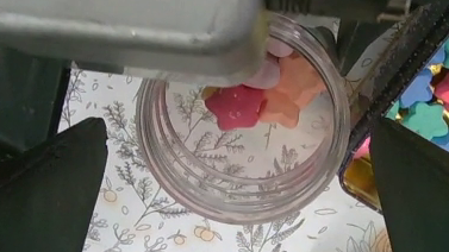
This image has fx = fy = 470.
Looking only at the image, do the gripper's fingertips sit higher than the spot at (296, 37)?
No.
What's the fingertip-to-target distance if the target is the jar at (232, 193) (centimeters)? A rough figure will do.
Something like 3cm.
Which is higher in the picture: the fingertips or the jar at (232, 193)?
In the picture, the fingertips appear higher than the jar at (232, 193).
